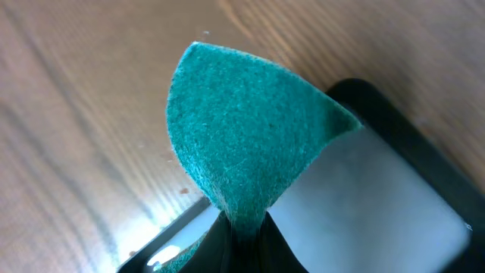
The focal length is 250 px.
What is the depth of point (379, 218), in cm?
21.7
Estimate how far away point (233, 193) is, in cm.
8.0
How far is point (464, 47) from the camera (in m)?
0.239
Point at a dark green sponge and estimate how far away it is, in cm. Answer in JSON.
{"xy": [253, 121], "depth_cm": 8.4}
